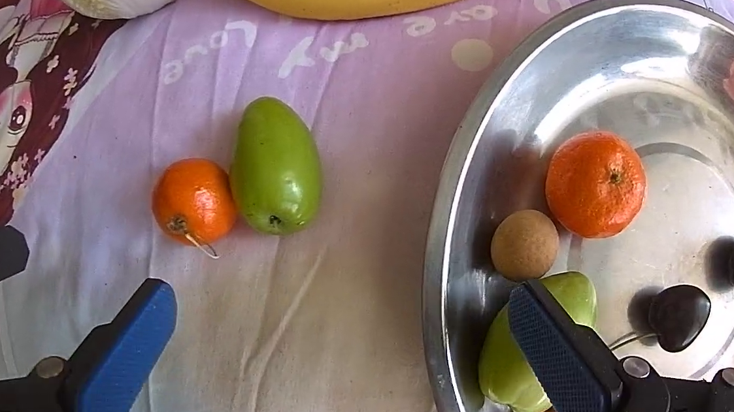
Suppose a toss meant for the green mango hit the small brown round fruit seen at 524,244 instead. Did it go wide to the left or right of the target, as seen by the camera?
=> right
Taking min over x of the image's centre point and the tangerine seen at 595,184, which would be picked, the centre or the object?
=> the centre
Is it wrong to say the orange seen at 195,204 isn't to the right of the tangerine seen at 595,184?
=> no
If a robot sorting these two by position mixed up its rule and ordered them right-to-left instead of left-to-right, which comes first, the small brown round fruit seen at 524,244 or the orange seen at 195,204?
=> the small brown round fruit
